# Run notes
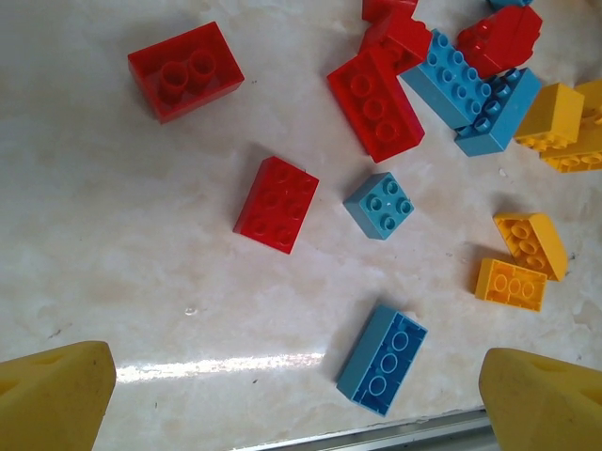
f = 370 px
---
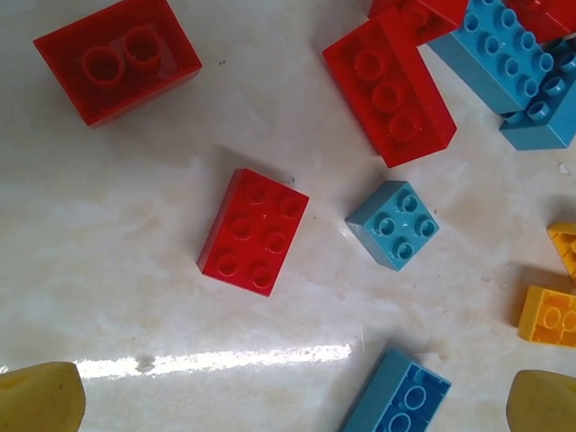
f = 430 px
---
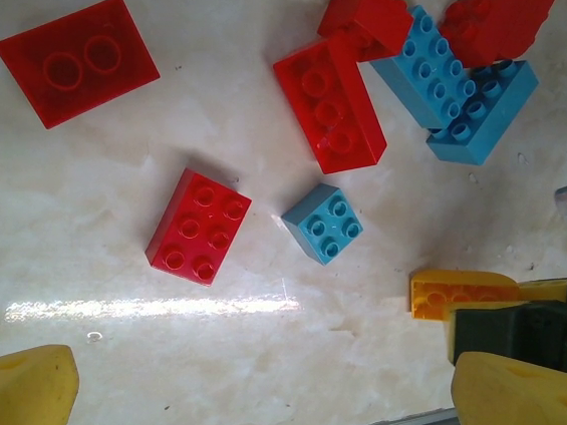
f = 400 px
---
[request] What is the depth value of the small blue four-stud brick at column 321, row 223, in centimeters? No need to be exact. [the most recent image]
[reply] The small blue four-stud brick at column 321, row 223 appears at a camera distance of 21 cm.
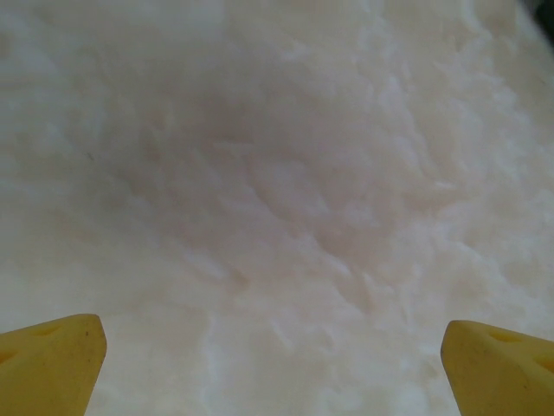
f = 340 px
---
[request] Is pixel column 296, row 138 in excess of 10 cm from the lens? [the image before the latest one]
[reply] Yep.
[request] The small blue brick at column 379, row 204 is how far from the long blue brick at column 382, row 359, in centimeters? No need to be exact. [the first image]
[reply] The segment joining the long blue brick at column 382, row 359 and the small blue brick at column 379, row 204 has a length of 10 cm.
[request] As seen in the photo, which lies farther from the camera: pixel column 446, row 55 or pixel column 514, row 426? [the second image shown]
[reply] Of pixel column 446, row 55 and pixel column 514, row 426, the more remote from the camera is pixel column 446, row 55.
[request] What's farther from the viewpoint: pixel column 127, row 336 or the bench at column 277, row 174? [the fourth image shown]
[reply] Of the pair pixel column 127, row 336 and the bench at column 277, row 174, the one farther out is the bench at column 277, row 174.
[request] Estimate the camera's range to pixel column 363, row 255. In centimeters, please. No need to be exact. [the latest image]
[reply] As far as I can tell, pixel column 363, row 255 is 19 cm from the camera.
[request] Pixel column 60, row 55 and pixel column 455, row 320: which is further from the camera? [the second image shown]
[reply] Of the two, pixel column 60, row 55 and pixel column 455, row 320, the farther is pixel column 455, row 320.
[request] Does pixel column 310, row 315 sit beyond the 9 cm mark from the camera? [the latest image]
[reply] Yep.
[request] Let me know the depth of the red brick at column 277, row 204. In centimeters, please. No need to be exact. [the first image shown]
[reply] The red brick at column 277, row 204 sits 21 cm from the camera.
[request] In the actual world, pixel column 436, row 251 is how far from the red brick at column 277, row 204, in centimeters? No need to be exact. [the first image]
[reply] As the crow flies, pixel column 436, row 251 to the red brick at column 277, row 204 is 14 cm.
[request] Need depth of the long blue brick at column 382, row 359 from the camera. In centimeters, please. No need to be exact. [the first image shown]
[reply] The long blue brick at column 382, row 359 lies at roughly 24 cm from the camera.
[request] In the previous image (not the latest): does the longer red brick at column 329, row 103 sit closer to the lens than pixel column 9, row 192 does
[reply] Nope.
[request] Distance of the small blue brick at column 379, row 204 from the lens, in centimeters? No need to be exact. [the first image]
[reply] The small blue brick at column 379, row 204 is at a depth of 23 cm.
